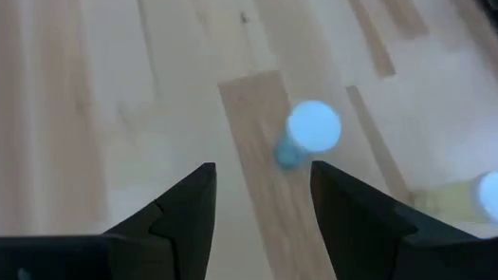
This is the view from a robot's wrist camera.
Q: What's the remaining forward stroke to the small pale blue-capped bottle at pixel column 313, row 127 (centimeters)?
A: It's 4.7 cm.
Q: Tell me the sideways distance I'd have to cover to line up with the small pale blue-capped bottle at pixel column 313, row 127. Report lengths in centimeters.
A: For the small pale blue-capped bottle at pixel column 313, row 127: 2.9 cm right.
